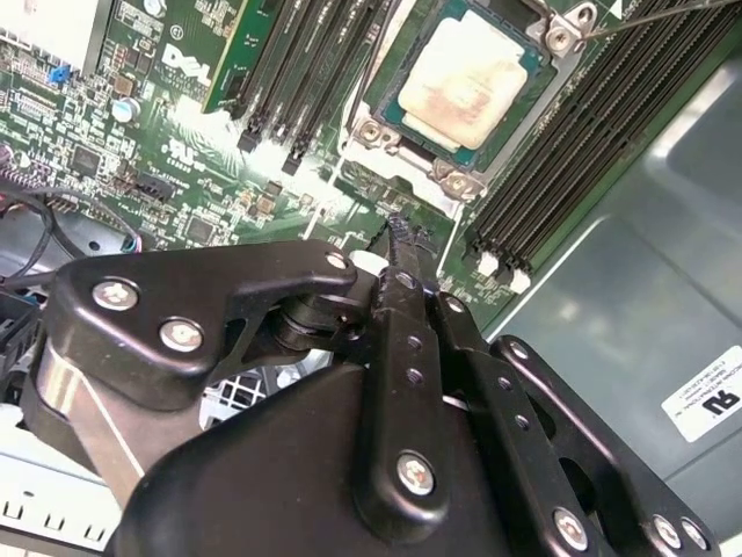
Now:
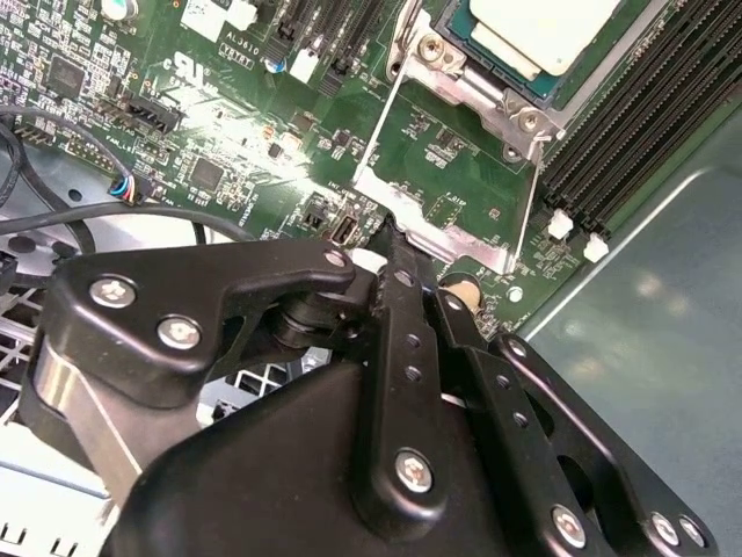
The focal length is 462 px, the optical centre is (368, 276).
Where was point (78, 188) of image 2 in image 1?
[96, 240]
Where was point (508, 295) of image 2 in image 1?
hidden
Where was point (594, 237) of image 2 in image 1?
[518, 273]
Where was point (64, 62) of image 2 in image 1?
[84, 150]
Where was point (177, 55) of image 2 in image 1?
[172, 141]
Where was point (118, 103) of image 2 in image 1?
[127, 179]
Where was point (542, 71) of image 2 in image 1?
[461, 146]
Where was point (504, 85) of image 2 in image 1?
[434, 156]
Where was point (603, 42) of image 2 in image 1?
[512, 120]
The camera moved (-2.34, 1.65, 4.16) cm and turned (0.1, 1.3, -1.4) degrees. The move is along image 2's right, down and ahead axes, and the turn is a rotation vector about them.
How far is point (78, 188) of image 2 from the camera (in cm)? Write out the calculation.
In image 1: (96, 240)
Lens distortion: small
With the camera's turn undone = (96, 240) rotated by (-0.1, -1.3, 1.4) degrees = (83, 233)
Parallax in y = 233 − 188 = 45 px
Pixels from centre = 233 − 276 = -43 px
Depth = (focal length × move down − pixels from centre × move ahead) / parallax = (462 × 1.65 − (-43) × 4.16) / 45 = (762.3 − (-178.88)) / 45 = 941.18 / 45 = 20.9 cm
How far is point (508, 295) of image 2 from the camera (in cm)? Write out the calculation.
In image 1: hidden, so can't triangulate
Depth by eye ≈ 21.9 cm
